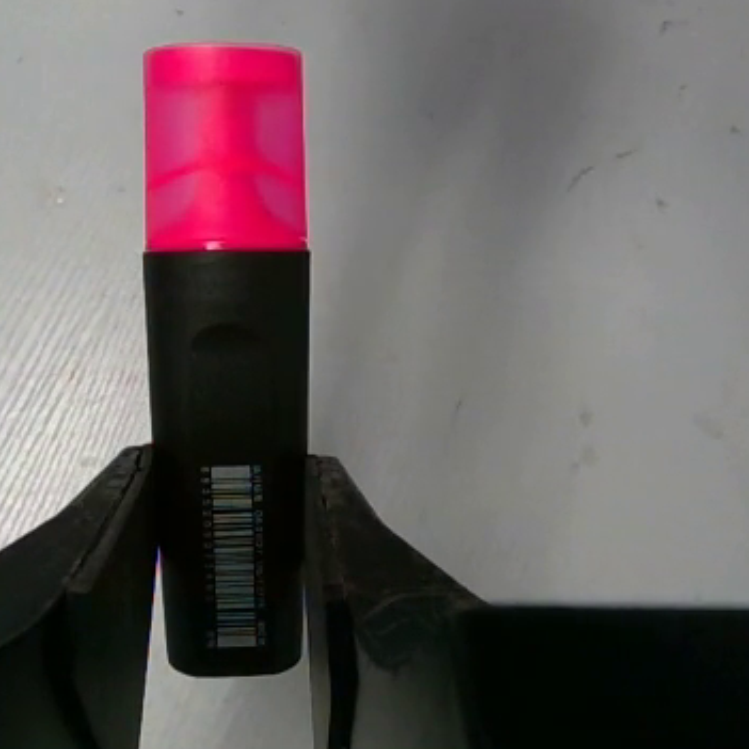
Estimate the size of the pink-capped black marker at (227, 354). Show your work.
Real size ≈ 10.4 cm
Opposite edges: (227, 48), (227, 675)
Size in pixels = 675 - 48 = 627 px
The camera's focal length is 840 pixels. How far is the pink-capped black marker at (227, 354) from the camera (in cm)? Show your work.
Depth = focal length · real size / size in pixels = 840 · 10.4 / 627 = 13.9 cm
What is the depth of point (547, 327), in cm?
34.0
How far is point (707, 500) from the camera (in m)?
0.334
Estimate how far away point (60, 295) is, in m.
0.324
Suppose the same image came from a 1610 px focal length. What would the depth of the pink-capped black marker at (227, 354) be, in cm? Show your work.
Depth = focal length · real size / size in pixels = 1610 · 10.4 / 627 = 26.7 cm
